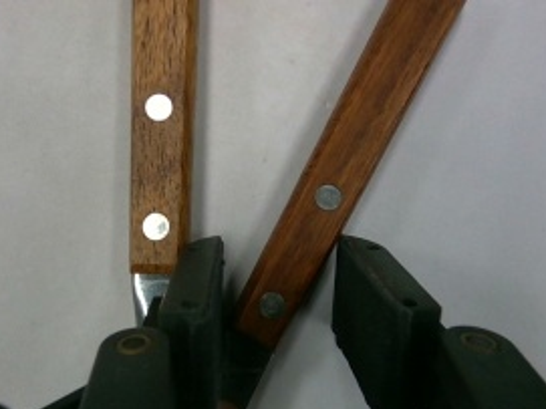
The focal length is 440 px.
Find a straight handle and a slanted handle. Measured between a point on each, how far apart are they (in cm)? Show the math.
Straight handle: pixel (162, 129), depth ≈ 8.5 cm
Slanted handle: pixel (339, 172), depth ≈ 8.8 cm
Offset across the image ≈ 3.6 cm
Depth offset = 8.8 − 8.5 = 0.3 cm
Total distance = √(offset across the image² + depth offset²) = √(3.6² + 0.3²) = 3.6 cm
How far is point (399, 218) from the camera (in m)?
0.109
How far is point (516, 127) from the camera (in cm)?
10.9
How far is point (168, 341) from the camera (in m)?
0.065
